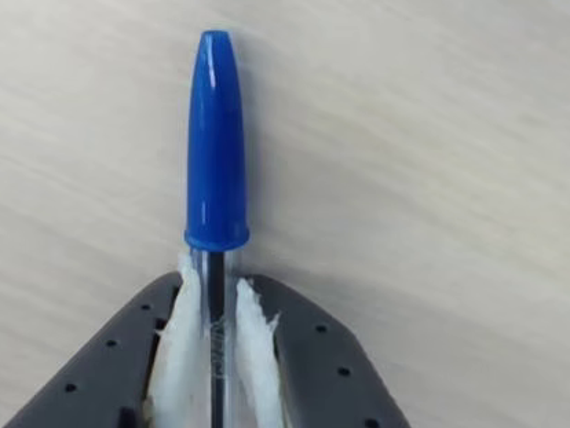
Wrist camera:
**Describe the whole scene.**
A pen with a blue cap and a clear barrel lies over a pale, faintly streaked surface. Two dark gripper fingers with ragged white padding close in on the barrel from either side, at the bottom of the view.

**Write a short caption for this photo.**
Gripper holding a capped blue pen

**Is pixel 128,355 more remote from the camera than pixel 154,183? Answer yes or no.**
no

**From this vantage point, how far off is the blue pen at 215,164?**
102 mm

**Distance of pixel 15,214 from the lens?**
107 mm

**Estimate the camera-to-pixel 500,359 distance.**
133 mm

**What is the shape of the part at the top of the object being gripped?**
It is a long, rounded cap that narrows toward a blunt tip and flares slightly at its open end.

